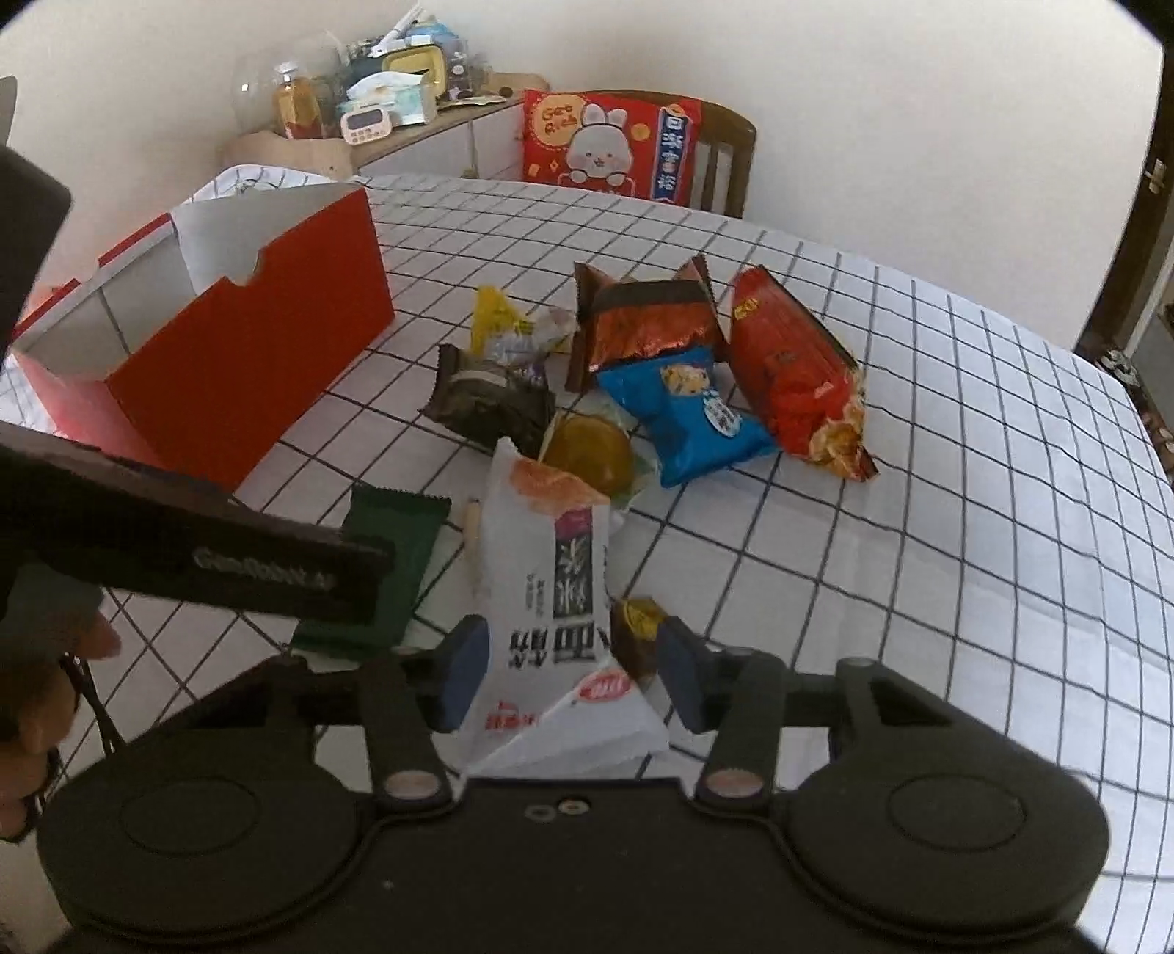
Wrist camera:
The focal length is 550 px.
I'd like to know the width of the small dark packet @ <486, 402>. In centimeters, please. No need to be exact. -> 4 centimeters
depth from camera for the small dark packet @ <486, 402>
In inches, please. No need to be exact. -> 10 inches
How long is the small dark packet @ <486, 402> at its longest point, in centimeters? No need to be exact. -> 6 centimeters
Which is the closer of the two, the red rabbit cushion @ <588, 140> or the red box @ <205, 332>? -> The red box
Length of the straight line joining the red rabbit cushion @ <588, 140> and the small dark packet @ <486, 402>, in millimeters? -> 889 millimeters
